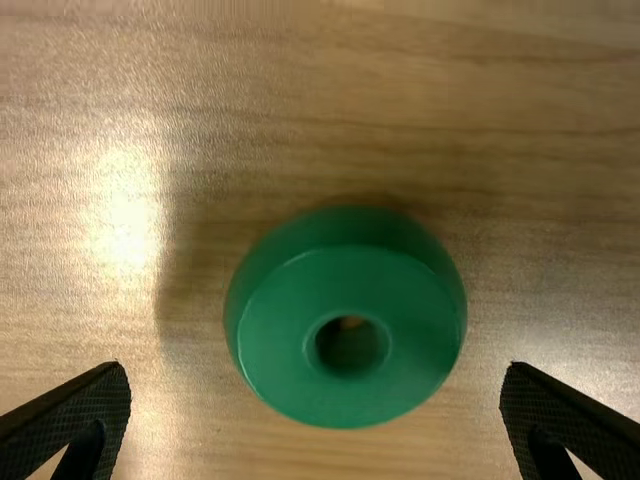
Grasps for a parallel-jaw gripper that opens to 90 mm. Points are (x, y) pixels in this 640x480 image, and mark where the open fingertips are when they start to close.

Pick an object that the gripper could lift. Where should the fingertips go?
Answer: [[191, 329], [496, 278]]

